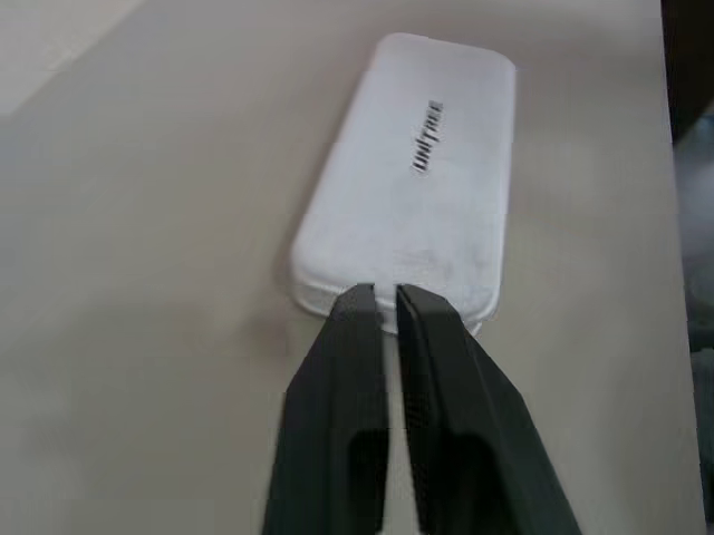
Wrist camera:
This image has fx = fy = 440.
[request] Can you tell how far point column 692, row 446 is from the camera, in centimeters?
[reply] 15.8
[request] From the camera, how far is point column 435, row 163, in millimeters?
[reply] 181
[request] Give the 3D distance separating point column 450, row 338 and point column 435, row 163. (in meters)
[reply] 0.124
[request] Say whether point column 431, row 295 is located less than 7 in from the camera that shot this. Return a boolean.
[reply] true
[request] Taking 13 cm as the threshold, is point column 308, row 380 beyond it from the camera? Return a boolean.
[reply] false
